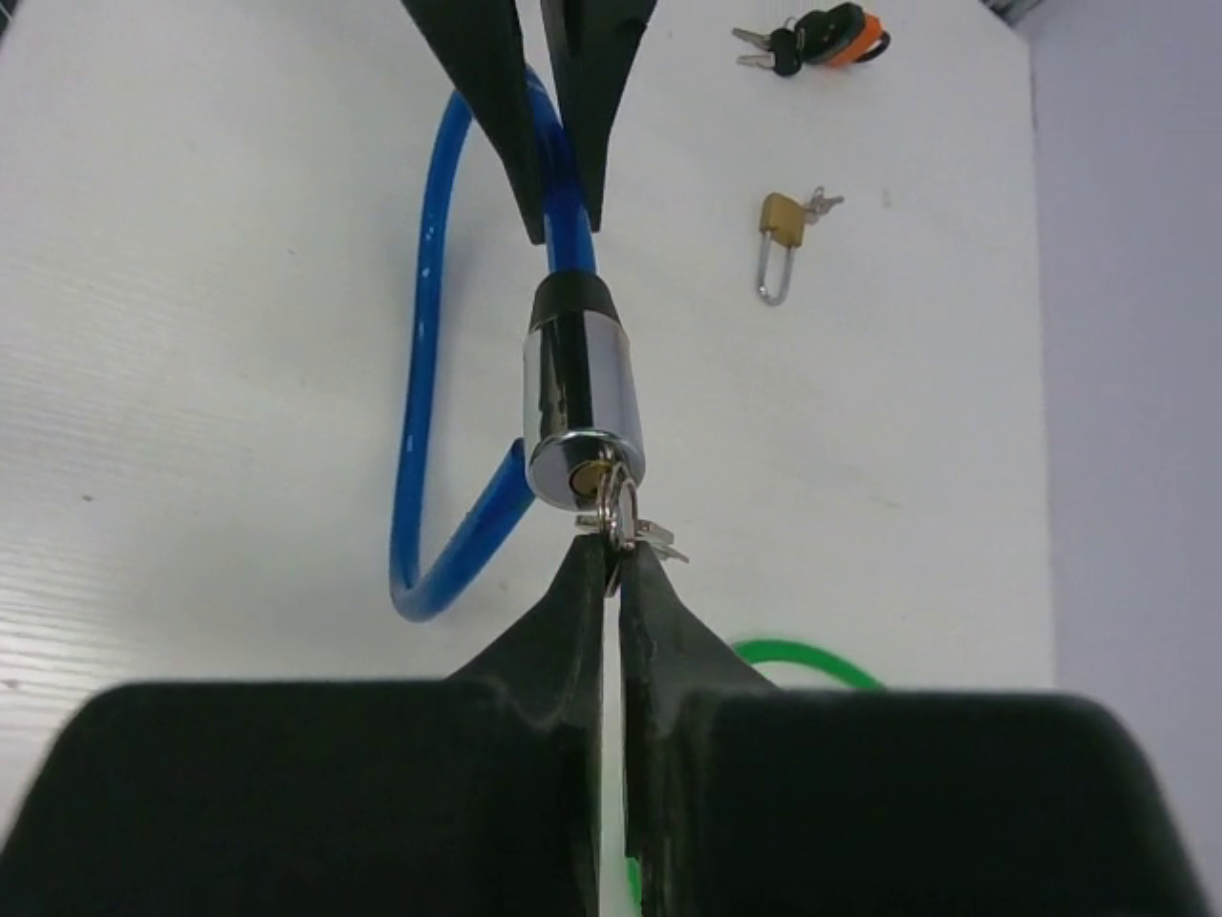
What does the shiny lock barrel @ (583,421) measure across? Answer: roughly 0.9 in
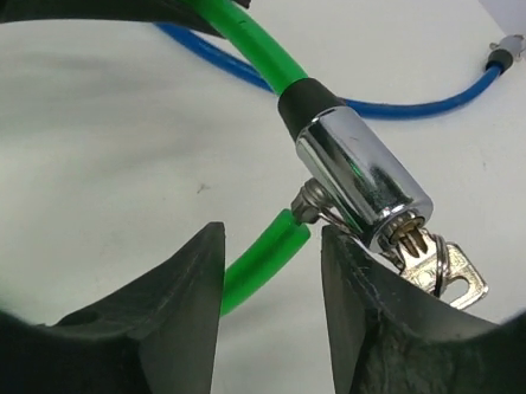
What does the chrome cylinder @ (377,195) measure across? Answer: roughly 0.8 in
